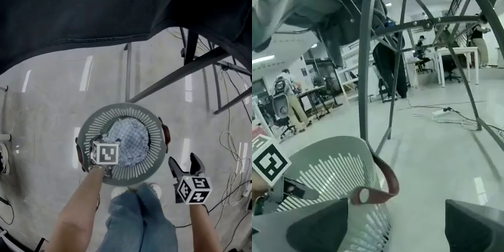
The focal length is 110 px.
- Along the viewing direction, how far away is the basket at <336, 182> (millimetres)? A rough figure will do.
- Around 401 mm
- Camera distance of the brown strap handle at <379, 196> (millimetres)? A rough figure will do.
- Around 155 mm
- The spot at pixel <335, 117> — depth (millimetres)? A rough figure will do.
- Around 2334 mm
